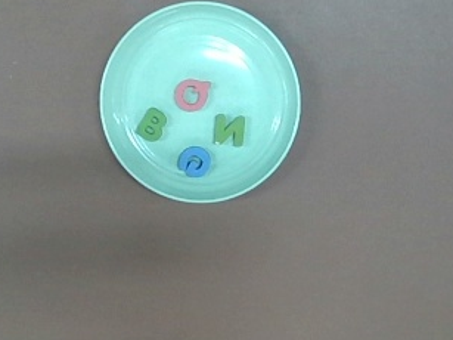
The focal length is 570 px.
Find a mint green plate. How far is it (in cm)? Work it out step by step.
Pixel: (201, 90)
Endpoints: (101, 102), (300, 102)
Span in the image = 300 - 101 = 199 px
Real span ≈ 19.7 cm
Distance = focal length · real span / span in the image = 570 · 19.7 / 199 = 56.4 cm
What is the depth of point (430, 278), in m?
0.613
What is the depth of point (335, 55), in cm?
57.5
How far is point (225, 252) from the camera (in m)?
0.614
